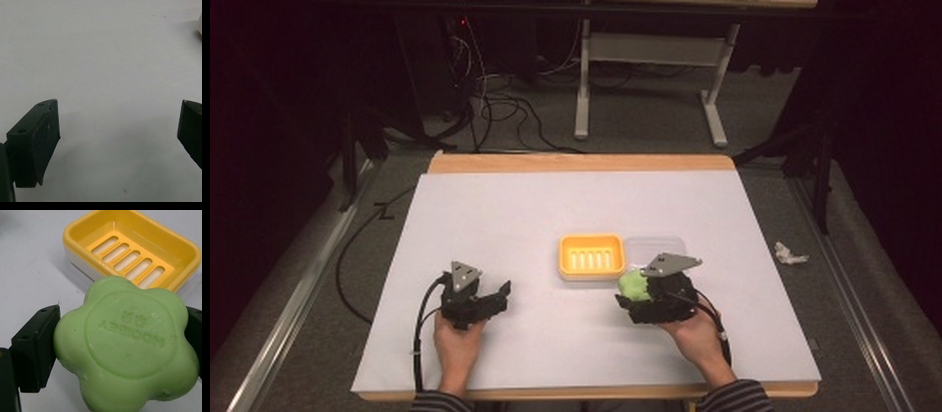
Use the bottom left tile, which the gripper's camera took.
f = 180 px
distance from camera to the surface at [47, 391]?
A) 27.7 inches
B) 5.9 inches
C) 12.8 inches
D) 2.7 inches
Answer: B)
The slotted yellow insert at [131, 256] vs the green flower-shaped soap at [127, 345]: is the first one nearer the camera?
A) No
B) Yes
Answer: A)
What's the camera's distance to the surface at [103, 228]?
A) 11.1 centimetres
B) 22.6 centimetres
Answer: B)
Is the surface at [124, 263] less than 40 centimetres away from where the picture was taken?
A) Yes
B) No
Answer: A)
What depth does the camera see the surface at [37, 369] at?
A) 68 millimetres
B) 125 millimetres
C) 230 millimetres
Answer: A)
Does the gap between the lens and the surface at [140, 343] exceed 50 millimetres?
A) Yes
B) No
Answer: A)
